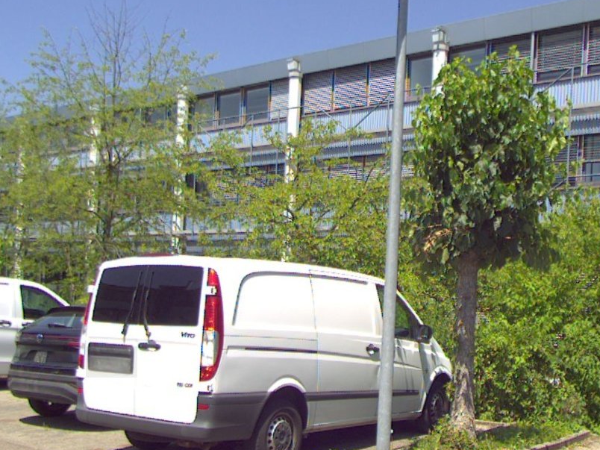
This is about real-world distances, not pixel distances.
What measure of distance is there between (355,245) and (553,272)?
5.23 meters

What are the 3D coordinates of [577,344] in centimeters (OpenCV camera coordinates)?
(370, 152, 957)

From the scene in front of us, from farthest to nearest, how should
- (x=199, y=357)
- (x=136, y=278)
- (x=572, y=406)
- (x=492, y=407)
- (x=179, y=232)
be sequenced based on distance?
(x=179, y=232)
(x=492, y=407)
(x=572, y=406)
(x=136, y=278)
(x=199, y=357)

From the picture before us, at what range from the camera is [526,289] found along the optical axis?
11.5 metres

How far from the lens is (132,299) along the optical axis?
6.44 meters

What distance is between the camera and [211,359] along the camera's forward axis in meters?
5.91

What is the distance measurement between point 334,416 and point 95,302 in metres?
2.64

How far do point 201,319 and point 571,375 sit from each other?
5.76 meters

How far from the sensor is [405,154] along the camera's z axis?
22.9 ft

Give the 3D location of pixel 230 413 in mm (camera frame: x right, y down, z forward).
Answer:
(-588, 1533, 6130)

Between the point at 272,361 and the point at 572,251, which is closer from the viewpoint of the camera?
the point at 272,361

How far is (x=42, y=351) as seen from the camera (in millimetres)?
8682

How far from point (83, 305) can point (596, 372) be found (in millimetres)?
6480

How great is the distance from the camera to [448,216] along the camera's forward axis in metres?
6.91

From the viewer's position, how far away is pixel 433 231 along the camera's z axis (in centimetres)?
725

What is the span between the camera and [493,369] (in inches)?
390

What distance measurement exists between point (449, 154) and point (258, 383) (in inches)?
114

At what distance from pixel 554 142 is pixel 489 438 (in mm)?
2958

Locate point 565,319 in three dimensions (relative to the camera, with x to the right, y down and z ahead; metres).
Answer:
(4.03, 1.37, 10.94)

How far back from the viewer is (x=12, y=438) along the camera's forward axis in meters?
7.61

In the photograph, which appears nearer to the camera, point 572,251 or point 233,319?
point 233,319

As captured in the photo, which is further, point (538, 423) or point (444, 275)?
point (538, 423)

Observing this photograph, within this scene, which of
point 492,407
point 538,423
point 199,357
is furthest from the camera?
point 492,407
